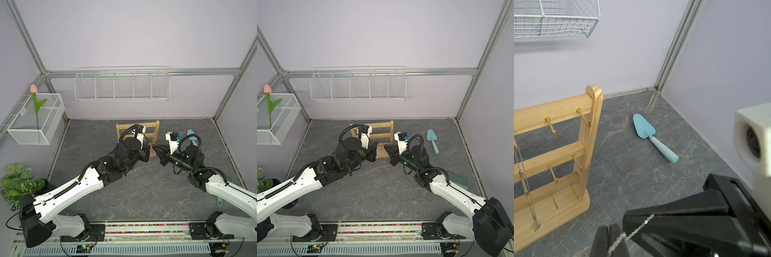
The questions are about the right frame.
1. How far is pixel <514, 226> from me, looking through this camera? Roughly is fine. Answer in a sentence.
From the viewpoint of this photo, pixel <514, 226> is 301 mm away.
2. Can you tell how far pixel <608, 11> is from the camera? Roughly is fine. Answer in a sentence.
Pixel <608, 11> lies at roughly 519 mm from the camera.
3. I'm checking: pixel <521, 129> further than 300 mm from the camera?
No.
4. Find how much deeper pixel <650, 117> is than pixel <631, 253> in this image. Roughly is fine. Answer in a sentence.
Depth-wise, pixel <650, 117> exceeds pixel <631, 253> by 328 mm.
